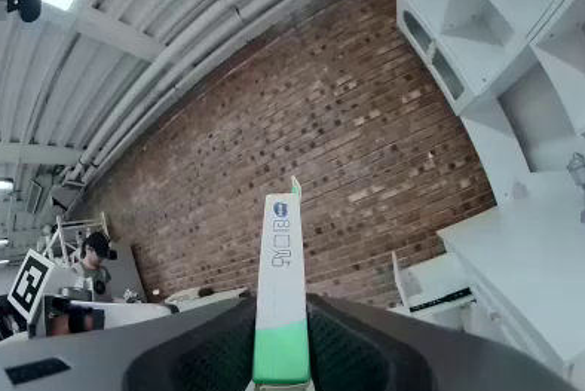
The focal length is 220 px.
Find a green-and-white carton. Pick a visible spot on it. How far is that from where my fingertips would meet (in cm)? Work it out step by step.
Where the fingertips would meet: at (264, 293), depth ≈ 10.7 cm
Green-and-white carton: at (281, 284), depth ≈ 10.7 cm
Ahead = object depth − fingertip depth = 10.7 − 10.7 = 0.0 cm
Right of the fingertips ≈ 0.8 cm
Down from the fingertips ≈ -0.4 cm
Distance = √(ahead² + right² + down²) = √(0.0² + 0.8² + (-0.4)²) = 0.9 cm
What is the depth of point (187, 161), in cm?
191.7
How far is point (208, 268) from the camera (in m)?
1.818
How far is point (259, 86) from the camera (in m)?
1.613
